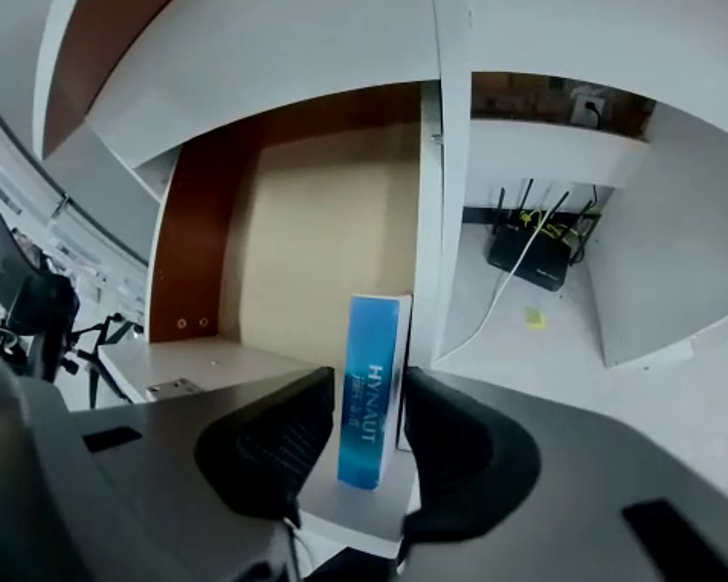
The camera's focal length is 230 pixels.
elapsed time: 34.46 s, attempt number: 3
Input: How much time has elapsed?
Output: The elapsed time is 34.46 s.
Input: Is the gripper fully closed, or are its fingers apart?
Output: The gripper's fingers are apart, so it is not fully closed.
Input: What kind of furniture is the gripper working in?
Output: A white cabinet or shelf unit
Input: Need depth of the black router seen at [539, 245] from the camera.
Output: Approx. 0.716 metres
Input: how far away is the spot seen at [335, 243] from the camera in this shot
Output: Approx. 0.282 metres
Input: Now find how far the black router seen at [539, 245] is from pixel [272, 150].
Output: Approx. 0.893 metres
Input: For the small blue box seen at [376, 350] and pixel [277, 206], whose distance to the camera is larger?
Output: Pixel [277, 206]
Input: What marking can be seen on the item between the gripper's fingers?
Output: It has the word HYNAUT printed on it in pale letters.
